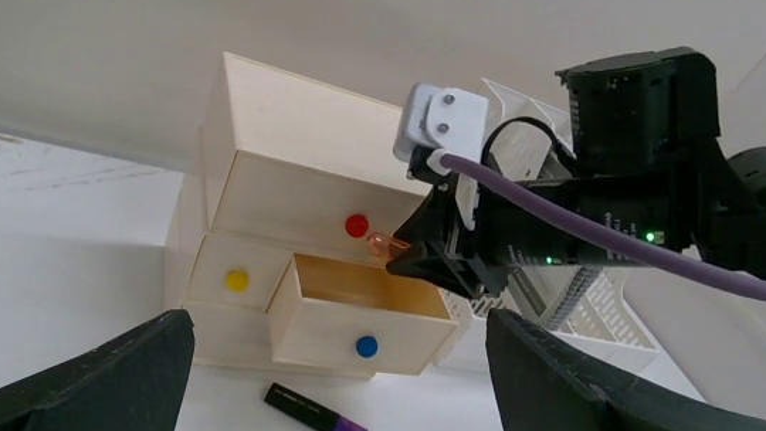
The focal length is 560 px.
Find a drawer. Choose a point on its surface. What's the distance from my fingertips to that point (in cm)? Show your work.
Where the fingertips would meet: at (335, 320), depth ≈ 14.9 cm
Drawer: at (332, 308), depth ≈ 43.6 cm
Ahead = object depth - fingertip depth = 43.6 - 14.9 = 28.7 cm
Right of the fingertips ≈ -1.3 cm
Down from the fingertips ≈ 2.1 cm
Distance = sqrt(ahead^2 + right^2 + down^2) = sqrt(28.7^2 + (-1.3)^2 + 2.1^2) = 28.8 cm
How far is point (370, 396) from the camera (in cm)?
59.6
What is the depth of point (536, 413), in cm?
10.6
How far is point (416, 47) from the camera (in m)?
0.741
